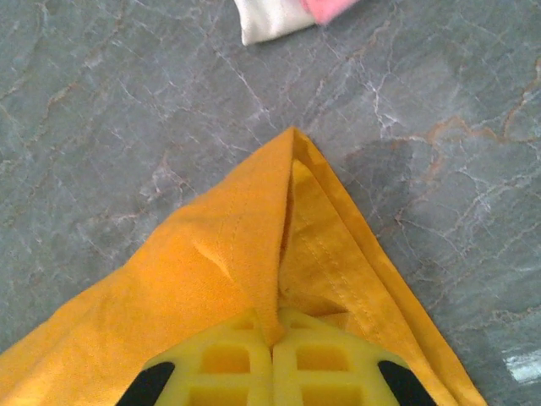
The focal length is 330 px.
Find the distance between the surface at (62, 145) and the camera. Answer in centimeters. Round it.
approx. 20 centimeters
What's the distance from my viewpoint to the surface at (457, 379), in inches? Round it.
approx. 6 inches
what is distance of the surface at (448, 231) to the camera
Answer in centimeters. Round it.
approx. 14 centimeters
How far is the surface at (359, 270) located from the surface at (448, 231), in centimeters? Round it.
approx. 4 centimeters
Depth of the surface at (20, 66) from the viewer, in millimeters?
approx. 206 millimeters
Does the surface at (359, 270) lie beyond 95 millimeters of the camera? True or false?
true
